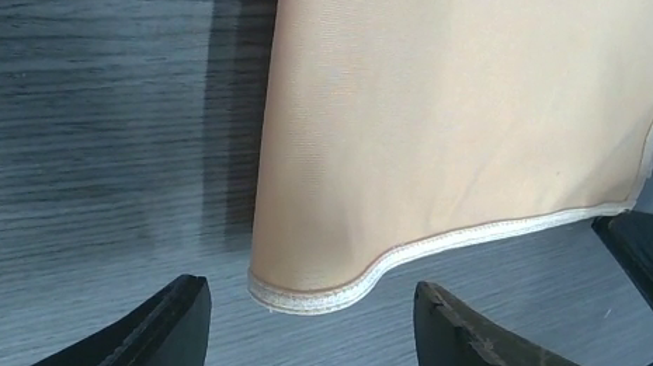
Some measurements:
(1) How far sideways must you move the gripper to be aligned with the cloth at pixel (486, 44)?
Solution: Best guess: 6.1 centimetres right.
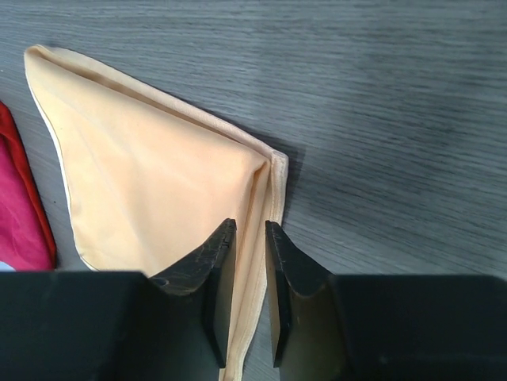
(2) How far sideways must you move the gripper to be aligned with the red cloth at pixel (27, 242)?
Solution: Best guess: 31.9 centimetres left.
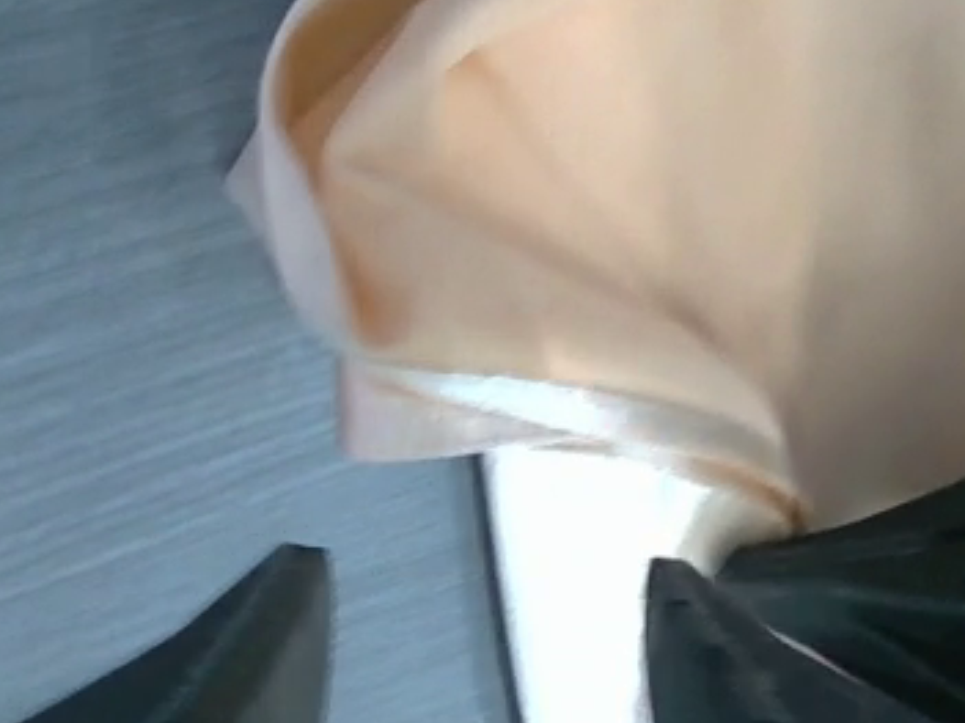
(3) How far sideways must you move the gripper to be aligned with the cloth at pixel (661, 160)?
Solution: Best guess: 3.8 centimetres right.
